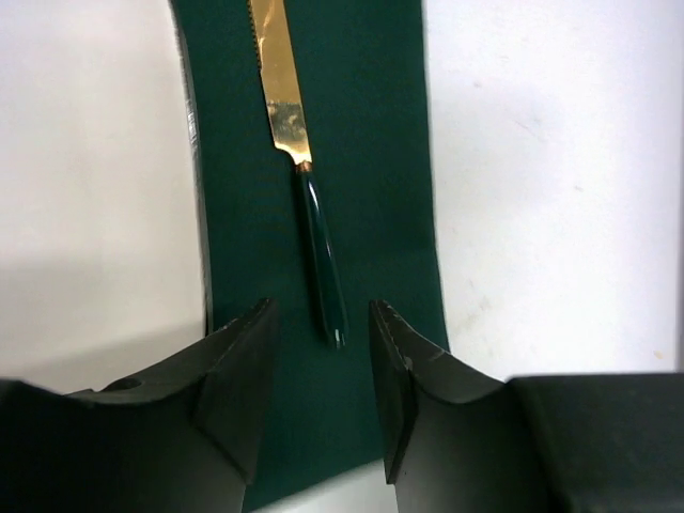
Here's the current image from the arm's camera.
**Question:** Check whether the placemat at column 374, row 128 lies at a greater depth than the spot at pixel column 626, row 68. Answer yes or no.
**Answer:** No.

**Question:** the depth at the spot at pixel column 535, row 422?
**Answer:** About 3.3 cm.

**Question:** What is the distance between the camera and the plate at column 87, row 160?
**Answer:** About 14.0 cm.

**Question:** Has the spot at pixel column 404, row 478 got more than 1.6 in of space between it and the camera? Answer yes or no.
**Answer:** Yes.

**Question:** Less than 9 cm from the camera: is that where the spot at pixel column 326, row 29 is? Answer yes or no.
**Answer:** No.

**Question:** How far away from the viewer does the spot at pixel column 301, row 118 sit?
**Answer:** About 19.1 cm.

